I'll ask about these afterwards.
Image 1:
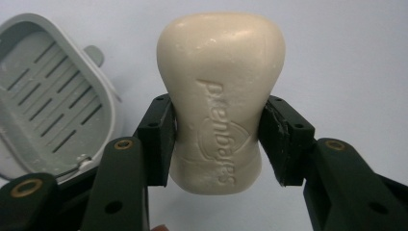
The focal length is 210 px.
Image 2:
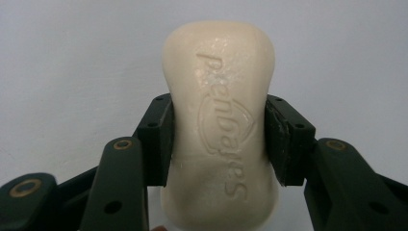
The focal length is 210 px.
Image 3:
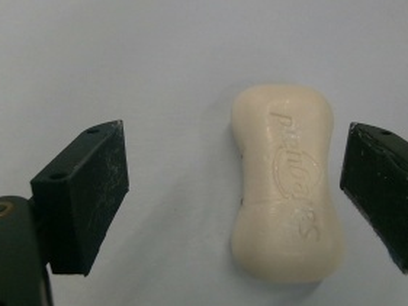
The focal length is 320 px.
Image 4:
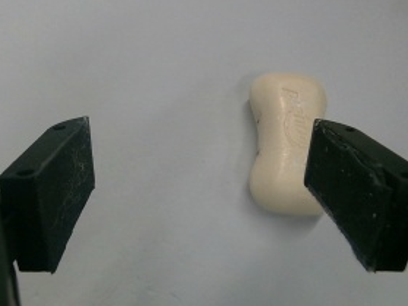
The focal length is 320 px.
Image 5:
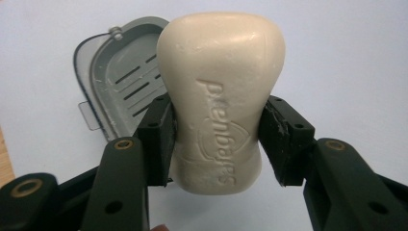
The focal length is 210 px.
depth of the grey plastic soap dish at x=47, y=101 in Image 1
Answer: about 0.157 m
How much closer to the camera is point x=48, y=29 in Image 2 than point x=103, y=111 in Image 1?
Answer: 0.027 m
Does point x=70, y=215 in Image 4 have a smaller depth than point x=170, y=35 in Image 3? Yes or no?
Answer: yes
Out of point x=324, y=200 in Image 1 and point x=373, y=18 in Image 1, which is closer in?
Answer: point x=324, y=200 in Image 1
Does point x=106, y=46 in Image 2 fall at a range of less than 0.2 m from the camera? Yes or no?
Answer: yes
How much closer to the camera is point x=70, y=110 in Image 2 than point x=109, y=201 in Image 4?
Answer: 0.067 m
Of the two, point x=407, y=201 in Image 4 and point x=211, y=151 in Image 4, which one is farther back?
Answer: point x=211, y=151 in Image 4
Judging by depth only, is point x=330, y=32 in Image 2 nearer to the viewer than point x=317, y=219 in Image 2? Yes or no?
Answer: no
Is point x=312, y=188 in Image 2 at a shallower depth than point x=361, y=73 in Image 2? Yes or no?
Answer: yes
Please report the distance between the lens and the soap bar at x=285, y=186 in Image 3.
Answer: about 0.134 m
